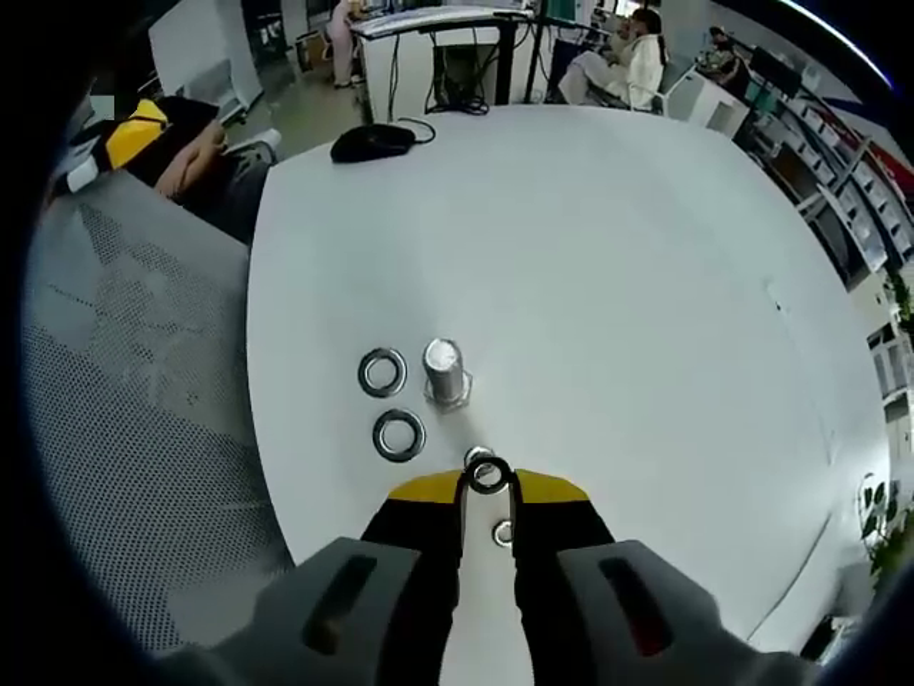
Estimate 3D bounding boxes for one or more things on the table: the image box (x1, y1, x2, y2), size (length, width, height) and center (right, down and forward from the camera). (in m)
- silver metal bolt: [423, 339, 473, 412], [0.028, 0.021, 0.068], [-0.007, 0.023, 0.172] m

